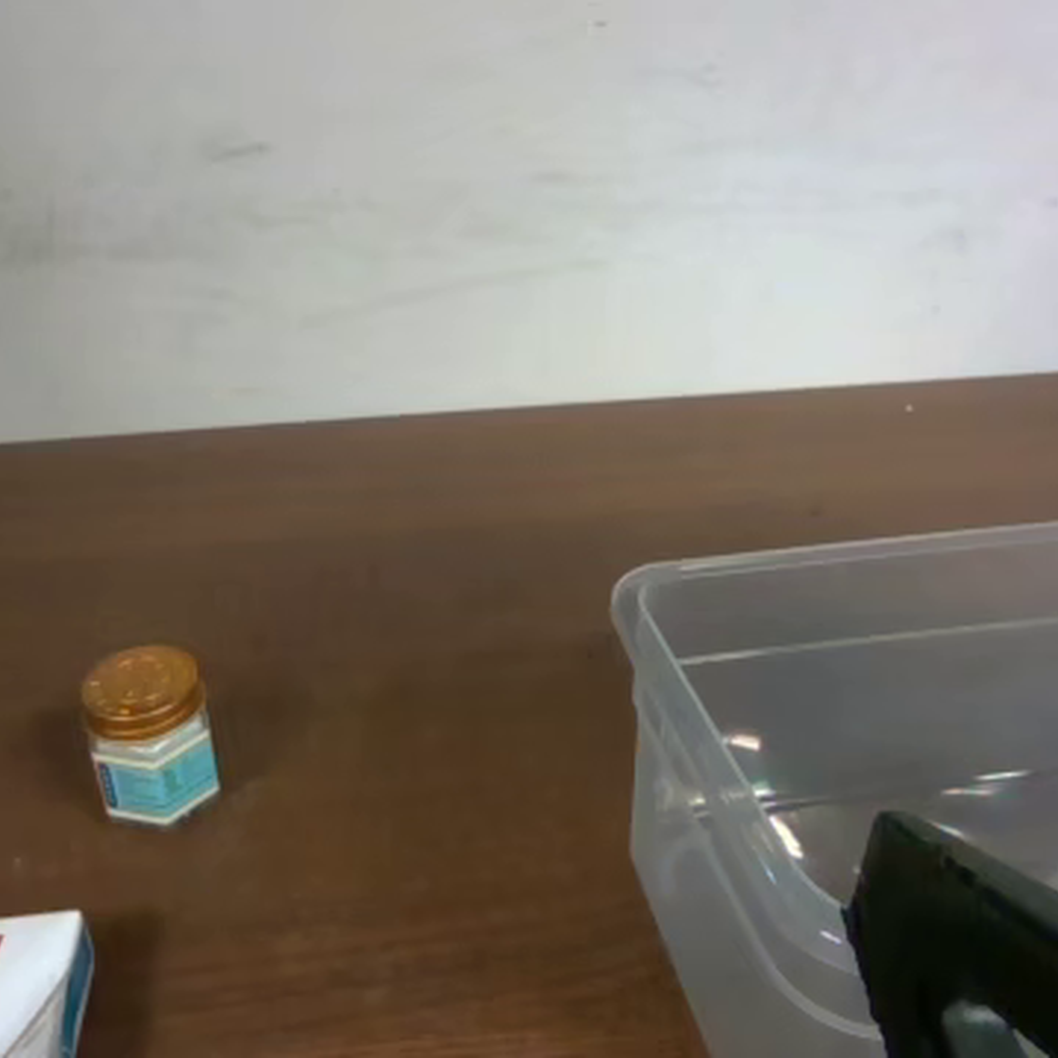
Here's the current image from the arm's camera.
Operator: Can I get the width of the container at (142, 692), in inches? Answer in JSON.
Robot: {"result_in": 1.5}
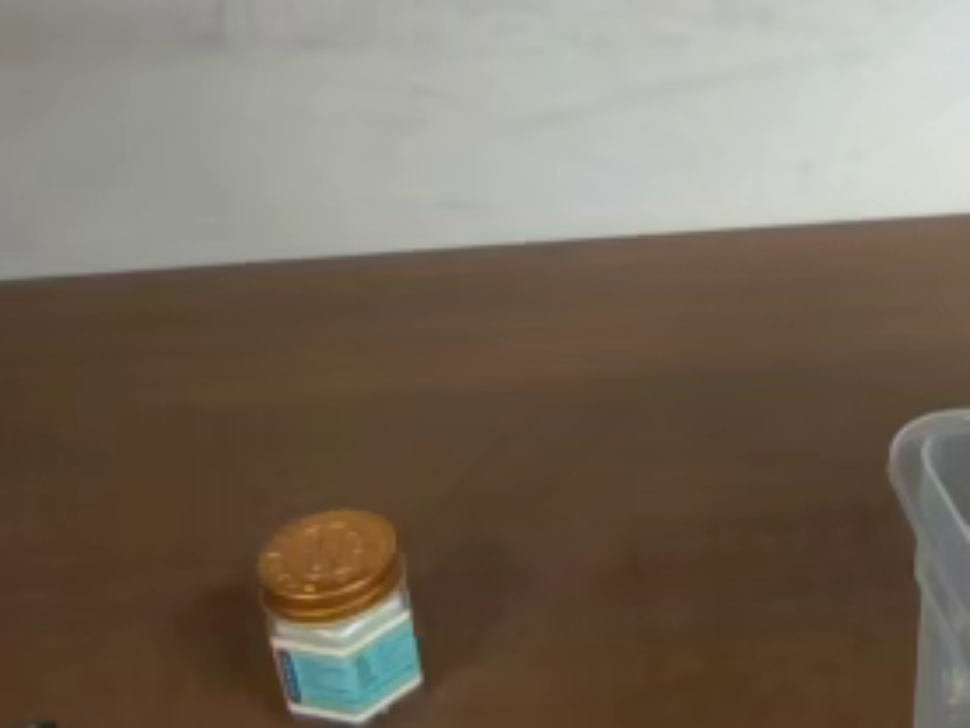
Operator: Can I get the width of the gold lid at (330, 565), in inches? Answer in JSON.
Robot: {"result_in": 1.5}
